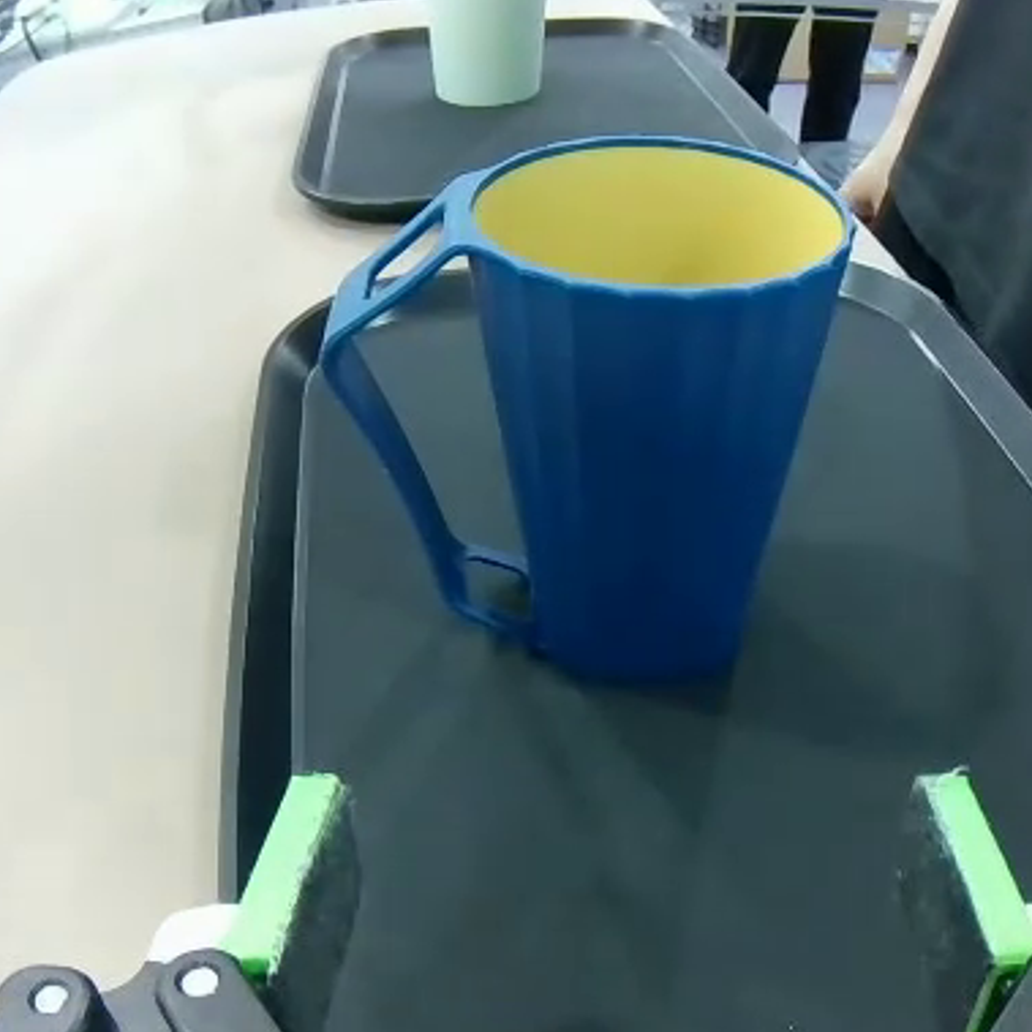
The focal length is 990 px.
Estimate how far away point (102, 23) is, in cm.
141.1
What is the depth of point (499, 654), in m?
0.26
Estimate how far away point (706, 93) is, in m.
0.59
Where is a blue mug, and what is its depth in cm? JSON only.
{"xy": [652, 404], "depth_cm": 18.3}
